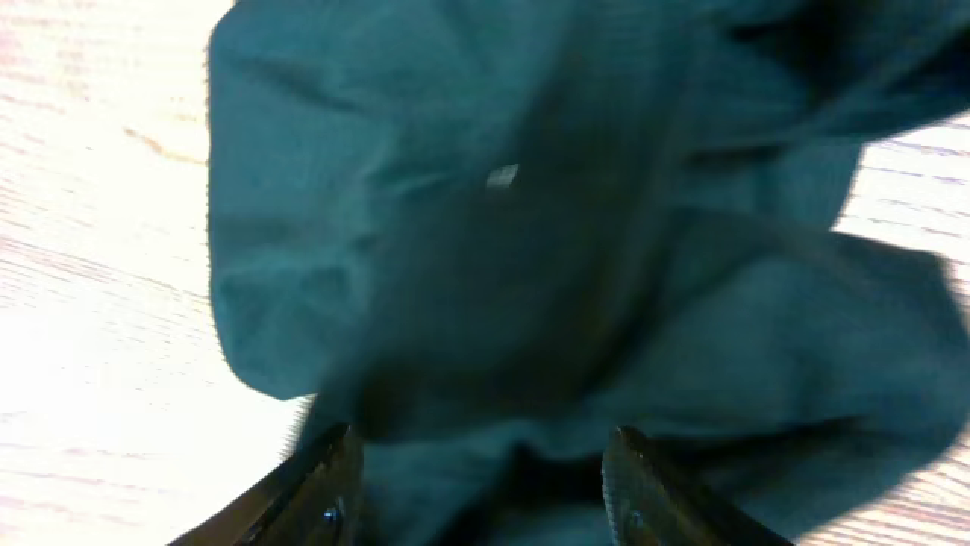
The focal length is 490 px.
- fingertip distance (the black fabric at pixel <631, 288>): 107 millimeters
